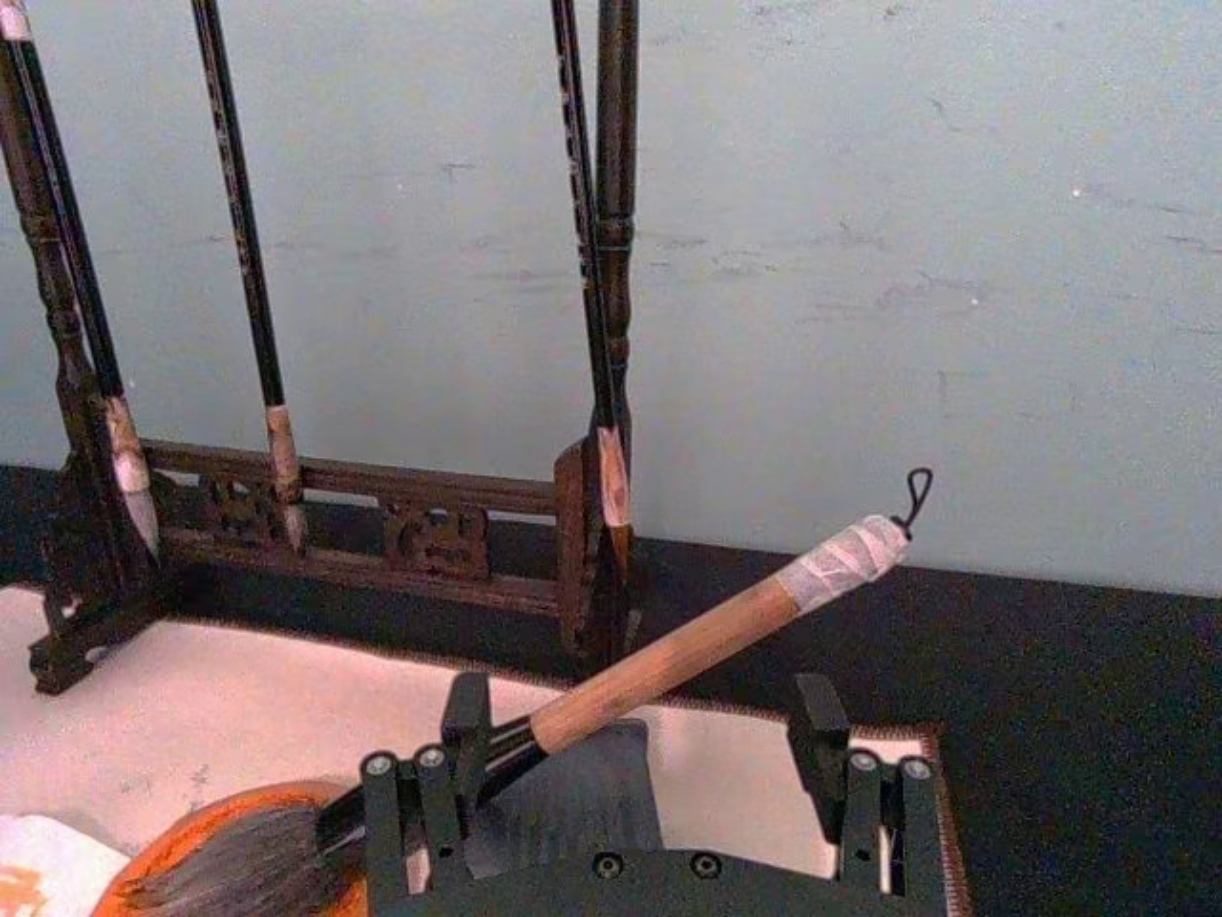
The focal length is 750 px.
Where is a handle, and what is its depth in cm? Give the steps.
Position in the image: (871, 545)
Edge pixels: (534, 732), (902, 530)
Span in pixels = sqrt((902 - 534)**2 + (732 - 530)**2) = 420 px
Physical span ~ 11.6 cm
Depth = focal length * physical span / span in pixels = 750 * 11.6 / 420 = 20.7 cm
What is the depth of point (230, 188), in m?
0.268
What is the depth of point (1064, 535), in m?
0.416
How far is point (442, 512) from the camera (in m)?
0.317
